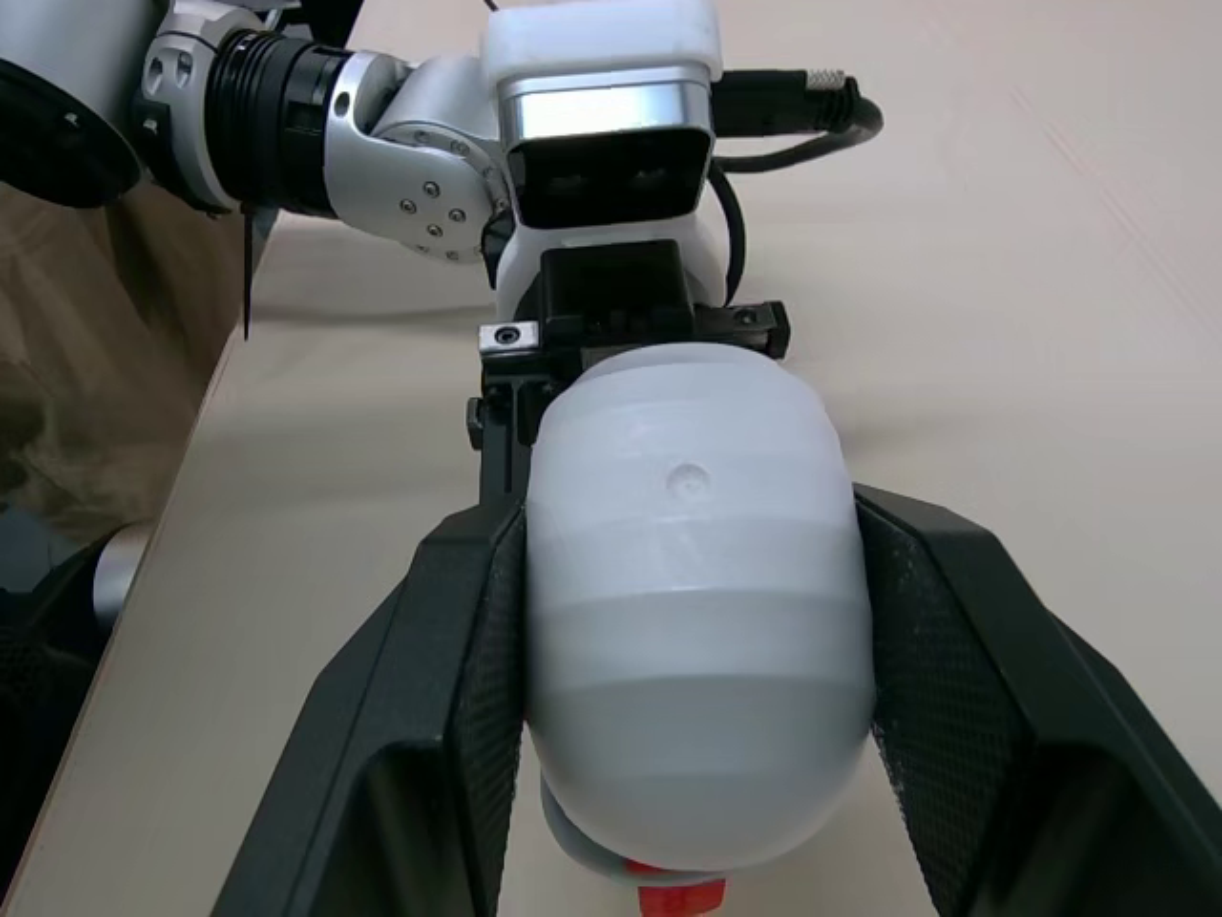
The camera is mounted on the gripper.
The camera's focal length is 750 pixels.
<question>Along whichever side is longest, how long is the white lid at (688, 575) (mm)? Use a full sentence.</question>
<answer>The estimated length of the white lid at (688, 575) is 63 millimeters.</answer>
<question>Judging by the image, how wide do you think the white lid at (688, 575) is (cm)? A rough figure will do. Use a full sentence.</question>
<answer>The white lid at (688, 575) has a width of 4 centimeters.</answer>
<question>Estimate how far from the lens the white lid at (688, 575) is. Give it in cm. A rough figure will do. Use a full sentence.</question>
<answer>In camera coordinates, the white lid at (688, 575) has a depth of 8 centimeters.</answer>
